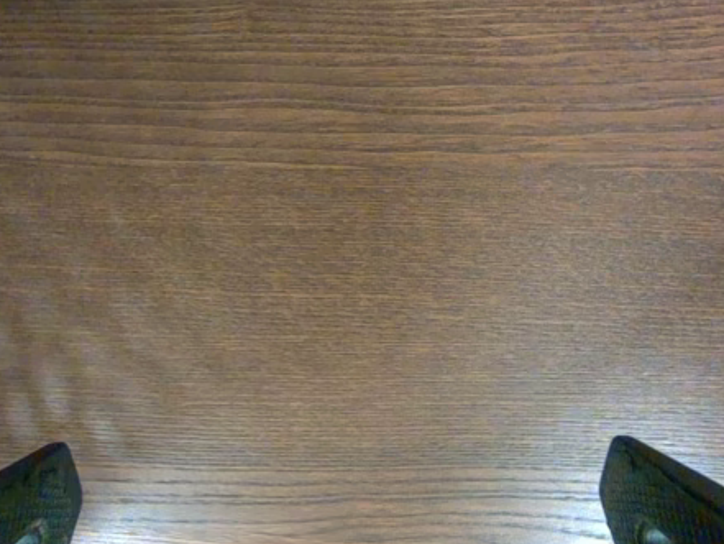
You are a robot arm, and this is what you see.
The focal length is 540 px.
The surface at (155,18) appears at a camera distance of 21.1 cm.
The surface at (457,318) appears at a camera distance of 22.2 cm.
The surface at (92,296) appears at a camera distance of 23.3 cm.
